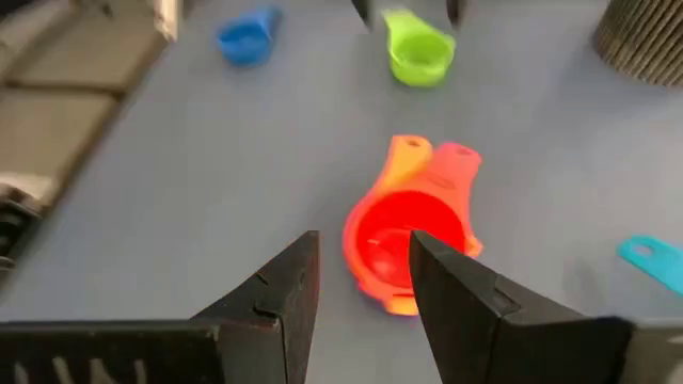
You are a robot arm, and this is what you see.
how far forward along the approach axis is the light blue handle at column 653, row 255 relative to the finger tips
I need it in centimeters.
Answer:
10.0
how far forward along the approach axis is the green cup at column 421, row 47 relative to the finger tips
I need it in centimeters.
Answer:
29.8
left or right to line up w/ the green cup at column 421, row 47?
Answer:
right
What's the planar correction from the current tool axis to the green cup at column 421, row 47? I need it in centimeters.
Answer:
7.3 right; 6.8 up
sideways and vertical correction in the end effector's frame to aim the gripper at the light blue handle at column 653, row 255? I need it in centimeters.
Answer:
19.1 right; 6.2 down
